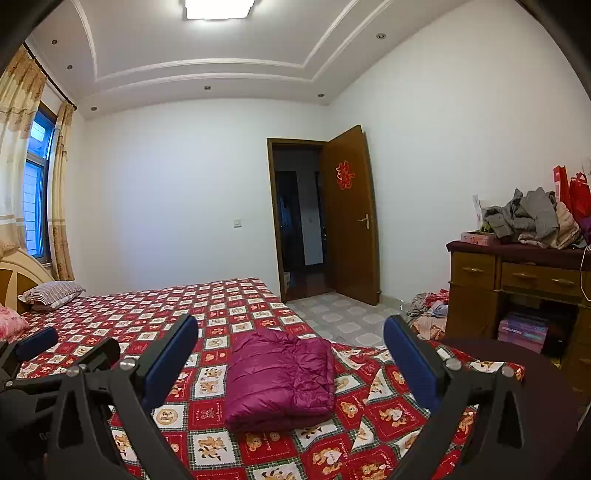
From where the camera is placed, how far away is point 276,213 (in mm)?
2607

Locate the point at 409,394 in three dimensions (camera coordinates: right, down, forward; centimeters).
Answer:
(23.8, 27.9, 33.7)

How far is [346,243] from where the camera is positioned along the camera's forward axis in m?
2.717

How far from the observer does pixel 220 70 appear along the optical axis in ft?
6.019

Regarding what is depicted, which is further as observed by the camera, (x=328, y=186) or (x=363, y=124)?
(x=328, y=186)

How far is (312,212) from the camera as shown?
4.201 m

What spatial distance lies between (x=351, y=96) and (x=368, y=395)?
294.2 cm

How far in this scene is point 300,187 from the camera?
4.098 metres

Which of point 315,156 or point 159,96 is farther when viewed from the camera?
point 315,156

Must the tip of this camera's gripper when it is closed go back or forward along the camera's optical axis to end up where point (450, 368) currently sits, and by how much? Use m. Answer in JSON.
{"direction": "back", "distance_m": 0.061}

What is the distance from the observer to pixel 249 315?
910 millimetres

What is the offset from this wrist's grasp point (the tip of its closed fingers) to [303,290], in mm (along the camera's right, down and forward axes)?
(213, 504, 3075)

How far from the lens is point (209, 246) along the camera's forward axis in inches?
91.89

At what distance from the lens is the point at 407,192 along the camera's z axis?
5.948 ft

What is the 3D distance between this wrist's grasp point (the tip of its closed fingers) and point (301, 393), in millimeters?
310

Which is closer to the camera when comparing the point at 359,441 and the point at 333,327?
the point at 359,441

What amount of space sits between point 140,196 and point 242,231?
123.1 cm

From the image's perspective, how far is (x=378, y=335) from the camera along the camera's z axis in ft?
5.494

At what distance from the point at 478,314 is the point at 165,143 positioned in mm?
3067

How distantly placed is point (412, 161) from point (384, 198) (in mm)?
523

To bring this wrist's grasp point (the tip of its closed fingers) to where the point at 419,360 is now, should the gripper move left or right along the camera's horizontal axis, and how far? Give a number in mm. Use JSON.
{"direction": "right", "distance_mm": 56}

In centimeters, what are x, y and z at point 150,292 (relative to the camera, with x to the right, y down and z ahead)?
(-98.0, 28.4, 139.0)

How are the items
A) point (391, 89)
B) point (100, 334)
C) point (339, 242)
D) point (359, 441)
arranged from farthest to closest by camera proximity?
1. point (339, 242)
2. point (391, 89)
3. point (100, 334)
4. point (359, 441)

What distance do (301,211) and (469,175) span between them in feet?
10.359

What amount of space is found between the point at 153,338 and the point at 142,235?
70.17 inches

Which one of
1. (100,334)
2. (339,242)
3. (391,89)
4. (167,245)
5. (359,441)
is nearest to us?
(359,441)

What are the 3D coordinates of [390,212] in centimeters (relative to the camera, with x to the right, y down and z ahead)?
(100.6, -39.8, 207.9)
